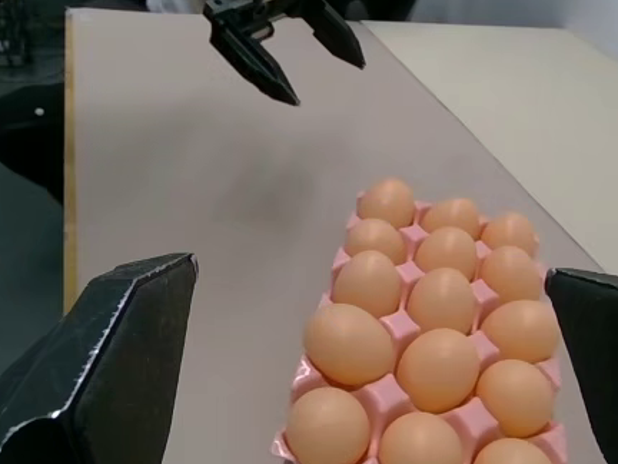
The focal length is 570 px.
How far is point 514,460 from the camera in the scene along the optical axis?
246 millimetres

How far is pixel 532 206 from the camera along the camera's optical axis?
48.2 centimetres

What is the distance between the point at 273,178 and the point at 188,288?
0.379 metres

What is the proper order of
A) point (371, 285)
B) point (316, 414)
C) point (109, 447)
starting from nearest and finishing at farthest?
1. point (109, 447)
2. point (316, 414)
3. point (371, 285)

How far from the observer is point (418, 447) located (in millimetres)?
245

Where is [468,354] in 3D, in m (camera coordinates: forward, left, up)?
(0.283, -0.082, -0.062)

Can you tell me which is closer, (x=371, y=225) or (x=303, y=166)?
(x=371, y=225)

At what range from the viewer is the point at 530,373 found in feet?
0.918

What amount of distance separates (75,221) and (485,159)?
369 mm

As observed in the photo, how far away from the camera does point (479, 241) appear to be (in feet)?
1.298

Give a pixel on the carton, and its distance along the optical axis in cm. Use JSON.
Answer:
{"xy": [382, 397], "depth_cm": 27.2}

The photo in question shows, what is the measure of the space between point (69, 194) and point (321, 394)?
26.8cm

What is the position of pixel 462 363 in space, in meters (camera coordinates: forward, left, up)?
(0.280, -0.078, -0.066)

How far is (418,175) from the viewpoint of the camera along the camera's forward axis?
0.506 metres

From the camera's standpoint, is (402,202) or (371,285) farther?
(402,202)

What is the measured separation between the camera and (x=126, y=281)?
76mm

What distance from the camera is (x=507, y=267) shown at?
35.1 cm

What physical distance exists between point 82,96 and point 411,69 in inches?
15.27
